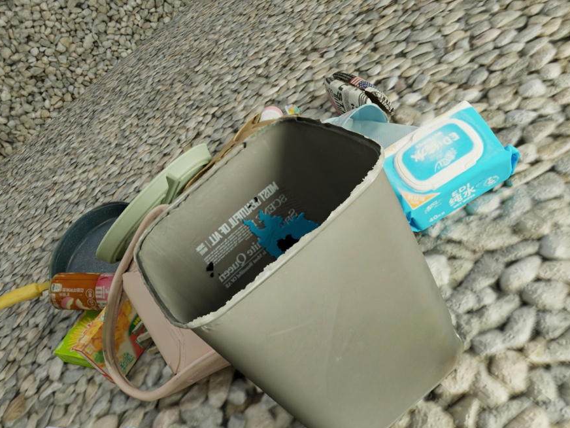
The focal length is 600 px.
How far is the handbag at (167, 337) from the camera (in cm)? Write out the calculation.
Opposite edges: (146, 214), (207, 376)
True span ≈ 20.6 cm
Span in the image = √((207 − 146)² + (376 − 214)²) = 173 px
Distance = focal length × true span / span in the image = 600 × 20.6 / 173 = 71.4 cm
